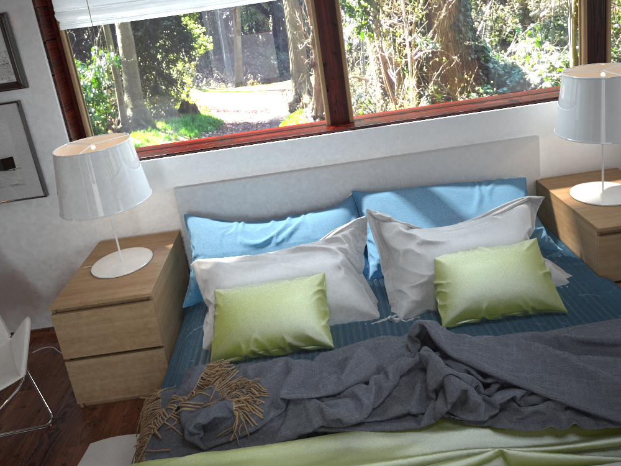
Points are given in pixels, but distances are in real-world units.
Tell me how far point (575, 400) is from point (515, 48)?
1.79 m

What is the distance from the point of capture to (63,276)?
9.79 ft

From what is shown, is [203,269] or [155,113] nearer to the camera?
[203,269]

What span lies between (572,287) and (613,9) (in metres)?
1.45

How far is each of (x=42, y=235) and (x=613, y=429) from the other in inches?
103

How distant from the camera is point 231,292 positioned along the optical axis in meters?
2.28

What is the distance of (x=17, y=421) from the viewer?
2543 millimetres

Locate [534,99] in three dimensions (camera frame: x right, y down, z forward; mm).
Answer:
(1143, -671, 2682)

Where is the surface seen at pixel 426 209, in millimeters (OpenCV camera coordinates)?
(555, -113, 2617)

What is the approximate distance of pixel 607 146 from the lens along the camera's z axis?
109 inches

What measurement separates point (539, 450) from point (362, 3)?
6.55 feet

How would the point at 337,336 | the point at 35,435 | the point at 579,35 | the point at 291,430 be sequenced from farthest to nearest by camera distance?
the point at 579,35 → the point at 35,435 → the point at 337,336 → the point at 291,430

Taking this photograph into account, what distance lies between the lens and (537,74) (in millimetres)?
2732

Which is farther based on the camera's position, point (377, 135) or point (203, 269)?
point (377, 135)

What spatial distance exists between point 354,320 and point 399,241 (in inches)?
14.9

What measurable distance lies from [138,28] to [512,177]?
2.04 m

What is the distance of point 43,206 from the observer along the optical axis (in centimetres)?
281

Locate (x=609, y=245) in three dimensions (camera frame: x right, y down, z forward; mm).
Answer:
(1237, 47, 2286)

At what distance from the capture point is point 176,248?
2.76 meters

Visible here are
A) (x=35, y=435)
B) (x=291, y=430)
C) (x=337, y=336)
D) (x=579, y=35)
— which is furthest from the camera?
(x=579, y=35)

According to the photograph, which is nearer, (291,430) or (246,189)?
(291,430)

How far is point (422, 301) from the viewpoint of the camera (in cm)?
225

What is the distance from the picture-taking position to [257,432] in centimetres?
180
